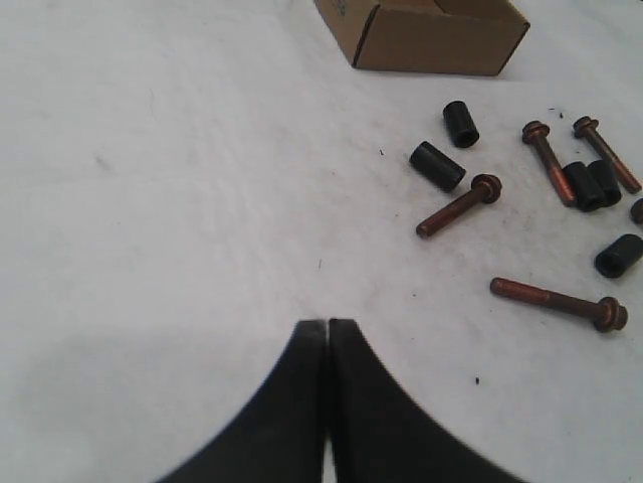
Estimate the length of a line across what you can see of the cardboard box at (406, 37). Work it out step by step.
Actual span ~ 15.4 cm
Edges: (336, 37), (522, 37)
Span in the image = 522 - 336 = 186 px
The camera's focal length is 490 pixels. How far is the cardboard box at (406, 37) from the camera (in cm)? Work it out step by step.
Distance = focal length * actual span / span in the image = 490 * 15.4 / 186 = 40.6 cm
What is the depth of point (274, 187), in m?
0.275
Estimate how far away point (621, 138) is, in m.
0.445
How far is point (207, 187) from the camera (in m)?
0.260
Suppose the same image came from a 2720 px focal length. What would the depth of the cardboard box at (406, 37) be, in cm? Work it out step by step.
Distance = focal length * actual span / span in the image = 2720 * 15.4 / 186 = 225.2 cm
